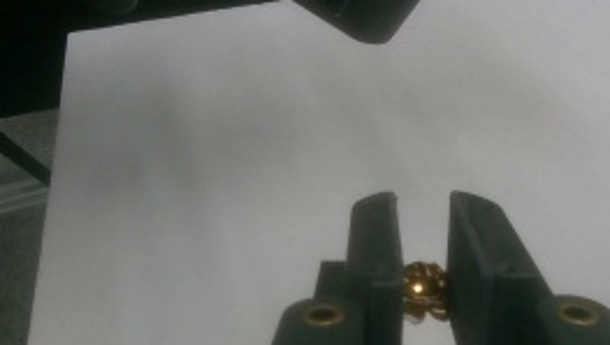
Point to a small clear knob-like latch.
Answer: The camera can't see the small clear knob-like latch from here.
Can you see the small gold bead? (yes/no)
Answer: Yes.
